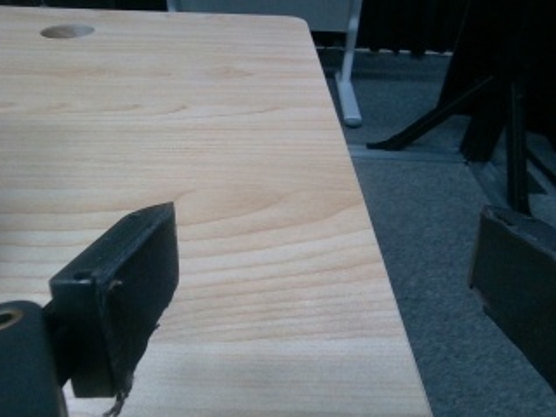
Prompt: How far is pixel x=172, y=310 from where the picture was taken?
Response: 0.145m

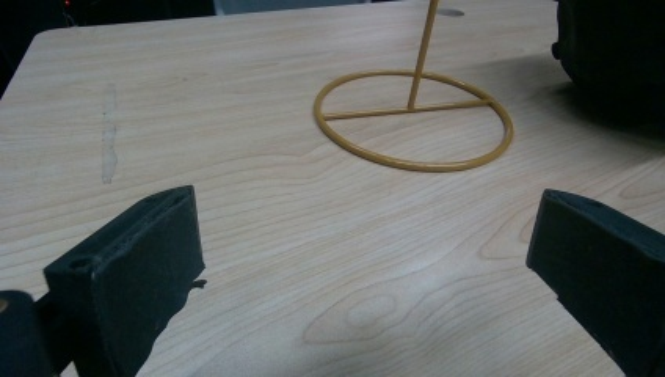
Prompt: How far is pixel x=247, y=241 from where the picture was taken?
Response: 0.178m

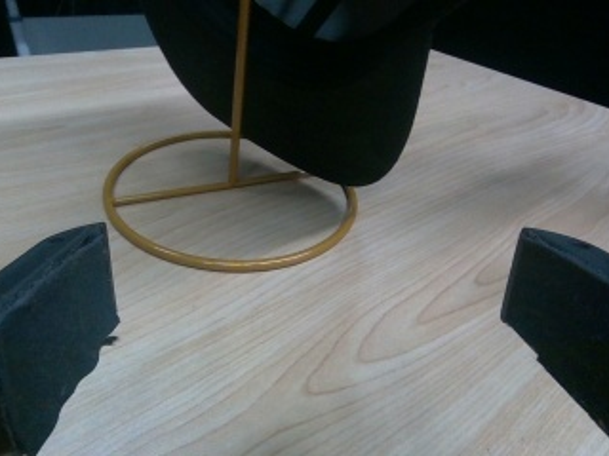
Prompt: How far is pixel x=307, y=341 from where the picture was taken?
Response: 0.180m

